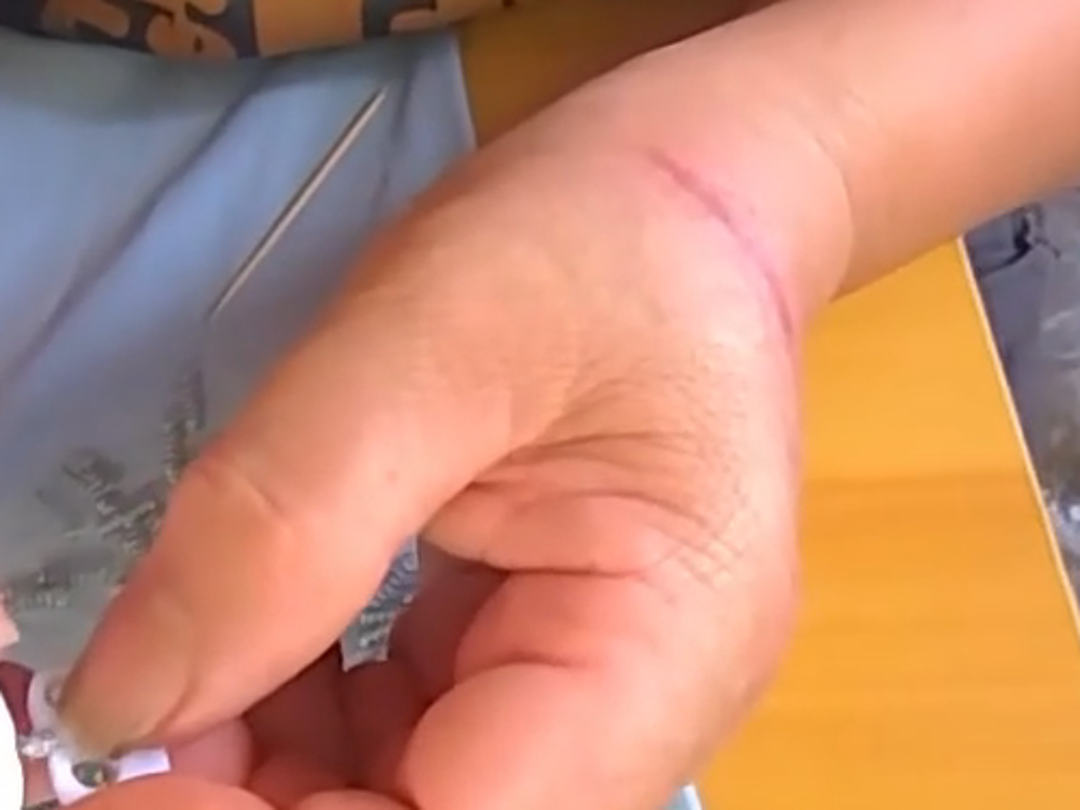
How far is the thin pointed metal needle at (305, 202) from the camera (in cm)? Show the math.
Endpoints: (386, 88), (210, 320)
Actual span ≈ 5.8 cm
Span in the image = √((386 − 210)² + (320 − 88)²) = 291 px
Focal length ≈ 1300 px
Depth = focal length × actual span ÷ span in the image = 1300 × 5.8 ÷ 291 = 25.9 cm
